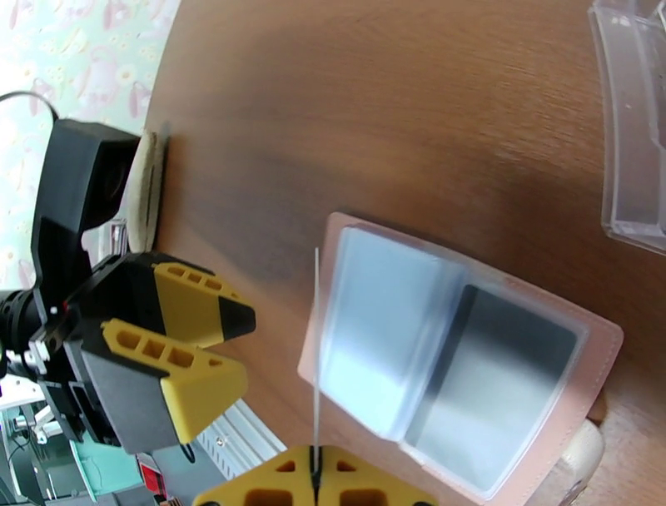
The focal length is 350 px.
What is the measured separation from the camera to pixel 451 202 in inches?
5.71

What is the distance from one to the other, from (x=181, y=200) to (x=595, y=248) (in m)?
0.358

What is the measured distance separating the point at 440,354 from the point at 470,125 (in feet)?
0.334

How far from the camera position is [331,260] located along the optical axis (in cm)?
19.6

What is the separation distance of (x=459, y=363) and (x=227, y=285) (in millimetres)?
121

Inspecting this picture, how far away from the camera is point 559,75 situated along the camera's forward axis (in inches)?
3.89

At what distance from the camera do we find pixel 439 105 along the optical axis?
142 millimetres

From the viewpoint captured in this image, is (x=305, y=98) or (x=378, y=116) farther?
(x=305, y=98)

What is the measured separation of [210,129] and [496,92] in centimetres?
25.4

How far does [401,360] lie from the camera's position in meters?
0.160

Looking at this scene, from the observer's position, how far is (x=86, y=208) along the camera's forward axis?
11.0 cm

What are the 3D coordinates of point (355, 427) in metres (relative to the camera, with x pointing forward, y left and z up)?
(0.195, -0.017, -0.089)

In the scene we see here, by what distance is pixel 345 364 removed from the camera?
18.7 cm

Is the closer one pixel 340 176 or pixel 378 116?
pixel 378 116

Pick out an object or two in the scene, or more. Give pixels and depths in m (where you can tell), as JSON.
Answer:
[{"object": "dark pocketed card", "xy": [491, 384], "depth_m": 0.128}, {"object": "clear box", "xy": [633, 126]}]

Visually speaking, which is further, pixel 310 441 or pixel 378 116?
pixel 310 441

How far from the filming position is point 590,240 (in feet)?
0.338

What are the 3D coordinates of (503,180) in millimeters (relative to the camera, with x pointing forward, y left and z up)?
(127, -73, 40)
